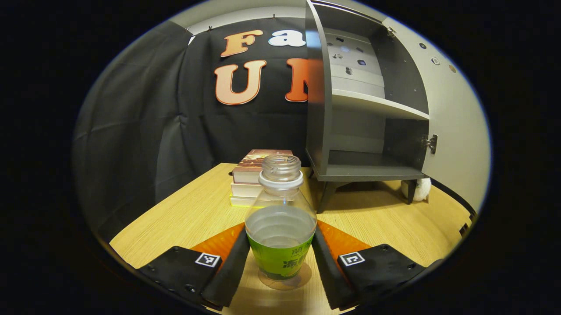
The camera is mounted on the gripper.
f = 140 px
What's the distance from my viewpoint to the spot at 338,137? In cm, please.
52.8 cm.
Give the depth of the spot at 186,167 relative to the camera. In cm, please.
77.2 cm.
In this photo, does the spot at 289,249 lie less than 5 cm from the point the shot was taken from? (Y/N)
N.
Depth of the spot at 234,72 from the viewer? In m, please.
0.656 m.
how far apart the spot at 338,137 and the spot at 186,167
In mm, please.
892 mm.
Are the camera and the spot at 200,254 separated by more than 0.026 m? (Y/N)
Y.
